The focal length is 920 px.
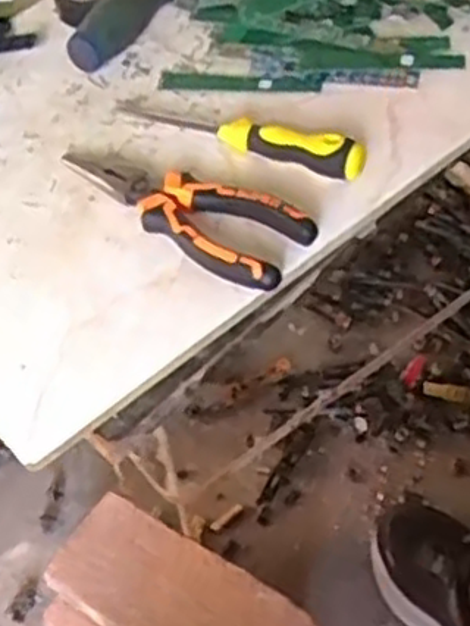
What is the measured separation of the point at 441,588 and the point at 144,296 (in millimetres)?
405

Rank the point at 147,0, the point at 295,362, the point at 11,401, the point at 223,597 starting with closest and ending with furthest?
the point at 11,401 < the point at 147,0 < the point at 223,597 < the point at 295,362

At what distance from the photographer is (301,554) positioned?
2.761 feet

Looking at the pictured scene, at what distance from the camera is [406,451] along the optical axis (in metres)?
0.890

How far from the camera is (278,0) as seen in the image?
58.6 centimetres

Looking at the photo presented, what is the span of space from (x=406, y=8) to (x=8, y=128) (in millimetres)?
249

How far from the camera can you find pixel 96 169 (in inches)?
20.96

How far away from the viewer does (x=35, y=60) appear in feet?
1.974

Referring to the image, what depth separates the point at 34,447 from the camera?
1.441 feet

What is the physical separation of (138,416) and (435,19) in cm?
30.3

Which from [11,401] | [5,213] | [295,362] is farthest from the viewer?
[295,362]

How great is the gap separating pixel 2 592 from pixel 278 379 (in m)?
0.347

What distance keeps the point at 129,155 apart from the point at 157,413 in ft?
0.549

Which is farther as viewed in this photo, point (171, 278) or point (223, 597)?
point (223, 597)

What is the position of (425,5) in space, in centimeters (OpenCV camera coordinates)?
(11.2, -17.9, 57.5)

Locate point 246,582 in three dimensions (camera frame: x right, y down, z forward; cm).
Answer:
(0.9, 22.3, 74.1)

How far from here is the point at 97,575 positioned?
75.5 centimetres

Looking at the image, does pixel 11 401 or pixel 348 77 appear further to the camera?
pixel 348 77

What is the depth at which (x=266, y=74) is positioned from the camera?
0.573 m

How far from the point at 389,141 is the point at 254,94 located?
0.283 ft

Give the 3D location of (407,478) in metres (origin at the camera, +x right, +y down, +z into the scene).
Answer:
(0.167, 0.160, 0.880)

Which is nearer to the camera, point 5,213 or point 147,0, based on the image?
point 5,213

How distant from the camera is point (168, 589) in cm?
74.2
